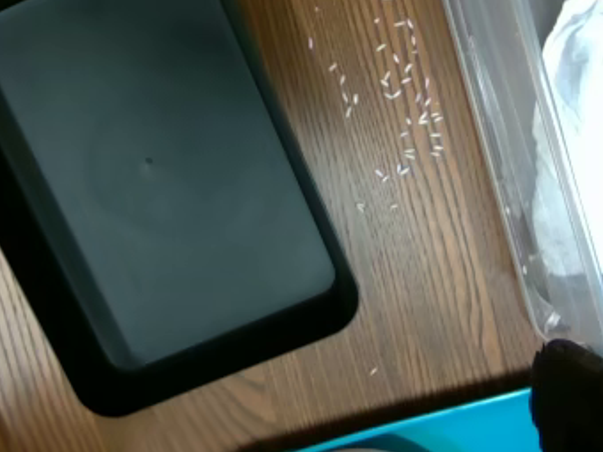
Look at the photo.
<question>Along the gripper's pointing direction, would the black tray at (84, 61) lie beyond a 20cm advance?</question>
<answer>Yes</answer>
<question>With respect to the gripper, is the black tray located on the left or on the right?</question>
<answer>left</answer>
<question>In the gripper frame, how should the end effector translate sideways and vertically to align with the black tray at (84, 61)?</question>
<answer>Left by 11.2cm, then down by 3.2cm</answer>
